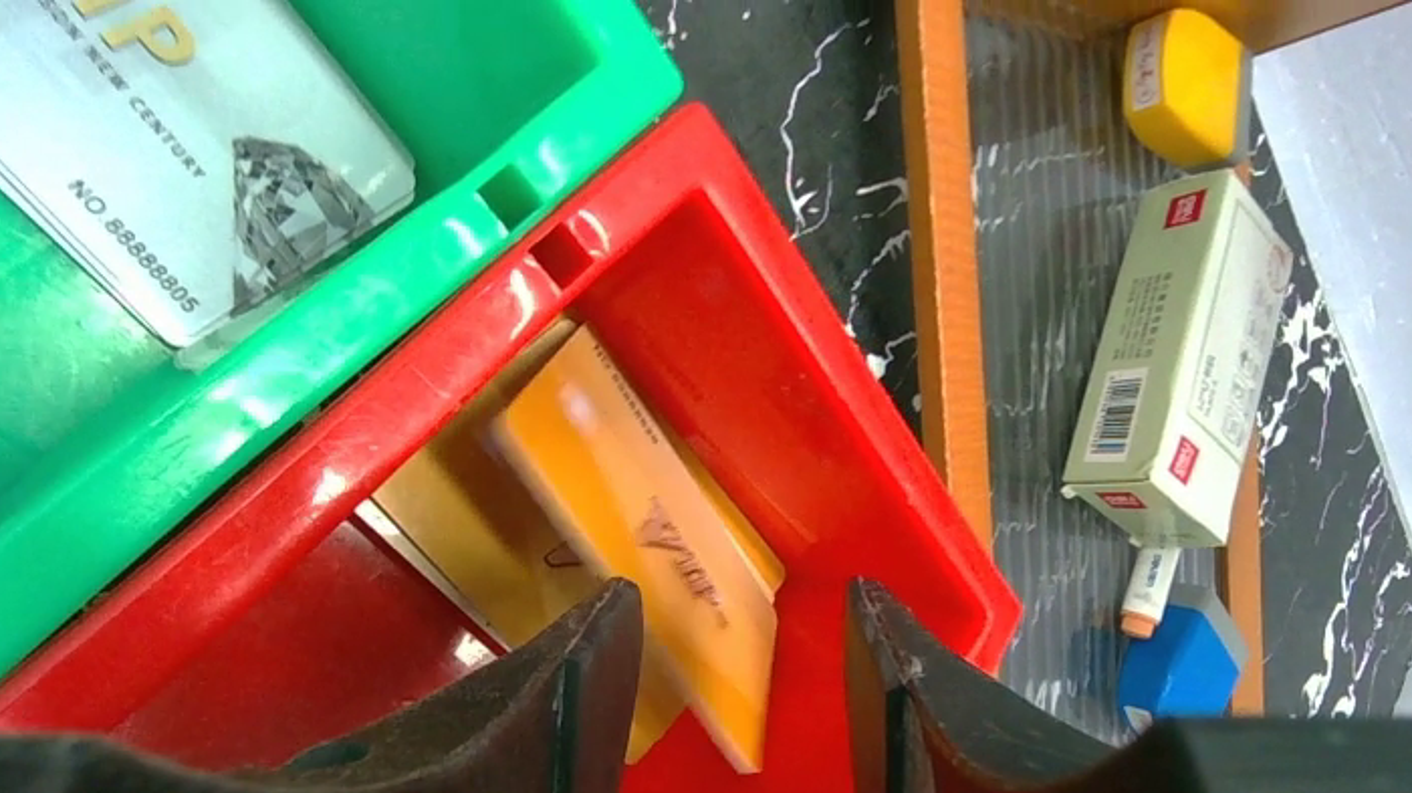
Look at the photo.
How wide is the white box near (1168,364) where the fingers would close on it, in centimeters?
approx. 5.6 centimeters
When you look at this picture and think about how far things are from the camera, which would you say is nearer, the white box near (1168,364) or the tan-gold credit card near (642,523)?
the tan-gold credit card
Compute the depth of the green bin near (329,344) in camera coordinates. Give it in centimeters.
approx. 10.3 centimeters
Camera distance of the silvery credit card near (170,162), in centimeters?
approx. 14.9 centimeters
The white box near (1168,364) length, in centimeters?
approx. 12.4 centimeters
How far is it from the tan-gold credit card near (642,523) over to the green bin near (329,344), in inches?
approx. 3.3 inches
